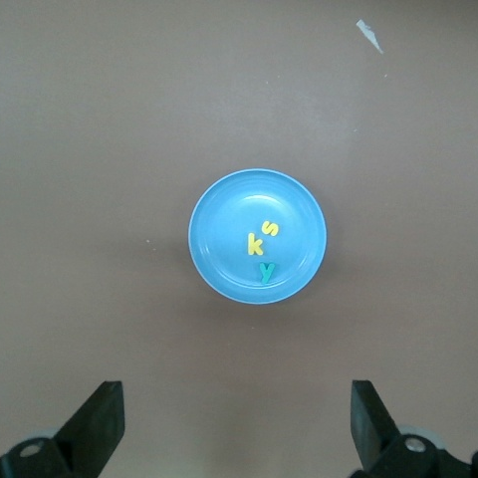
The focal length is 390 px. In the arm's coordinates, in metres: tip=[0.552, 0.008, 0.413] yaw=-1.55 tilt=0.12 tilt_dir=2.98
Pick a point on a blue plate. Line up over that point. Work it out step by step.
Blue plate: at (256, 224)
Spot straight below the gripper: (262, 227)
Offset right in the image ≈ -0.008 m
Offset up in the image ≈ 0.004 m
Image right, in the arm's axes = (cos(yaw), sin(yaw)) = (cos(-1.55), sin(-1.55)) = (0.021, -1.000)
Image up, in the arm's axes = (-sin(yaw), cos(yaw)) = (1.000, 0.021)
Move = offset right × image right + offset up × image up = -0.008 × (0.021, -1.000) + 0.004 × (1.000, 0.021) = (0.004, 0.008) m
Goal = tip + move = (0.552, 0.008) + (0.004, 0.008) = (0.556, 0.016) m
Length of the move = √(0.004² + 0.008²) = 0.009 m
Lined up to begin with (within 0.02 m)? 0.009 < 0.02, so yes
